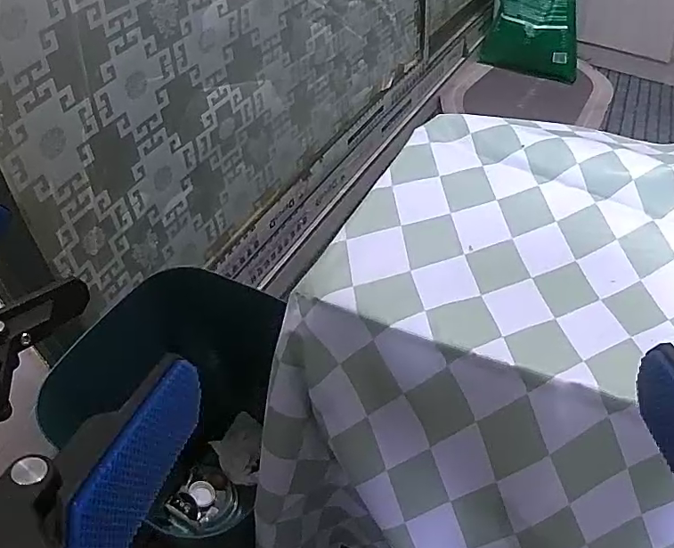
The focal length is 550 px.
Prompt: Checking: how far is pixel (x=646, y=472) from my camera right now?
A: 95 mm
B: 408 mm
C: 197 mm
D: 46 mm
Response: C

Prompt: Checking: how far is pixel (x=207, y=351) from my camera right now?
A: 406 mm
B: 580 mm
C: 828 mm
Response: B

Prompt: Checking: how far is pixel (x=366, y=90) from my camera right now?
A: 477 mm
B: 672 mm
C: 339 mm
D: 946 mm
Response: D

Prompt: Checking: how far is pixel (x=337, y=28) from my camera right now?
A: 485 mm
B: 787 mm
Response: B

